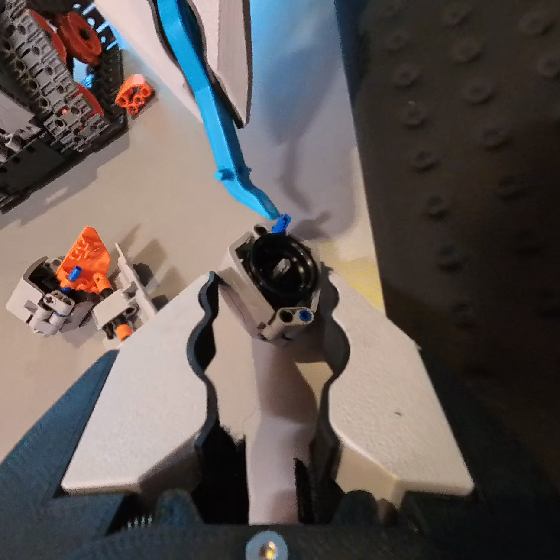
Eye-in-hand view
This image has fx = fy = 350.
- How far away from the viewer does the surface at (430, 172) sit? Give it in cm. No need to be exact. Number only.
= 14
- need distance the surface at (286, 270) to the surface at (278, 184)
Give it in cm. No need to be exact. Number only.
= 7
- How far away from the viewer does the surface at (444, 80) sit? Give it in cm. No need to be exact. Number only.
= 15
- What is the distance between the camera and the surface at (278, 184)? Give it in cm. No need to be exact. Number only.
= 20
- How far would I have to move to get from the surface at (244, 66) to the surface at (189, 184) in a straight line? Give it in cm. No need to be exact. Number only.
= 10
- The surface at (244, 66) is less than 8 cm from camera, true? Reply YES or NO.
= NO
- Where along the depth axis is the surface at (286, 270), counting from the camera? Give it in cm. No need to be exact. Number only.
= 14
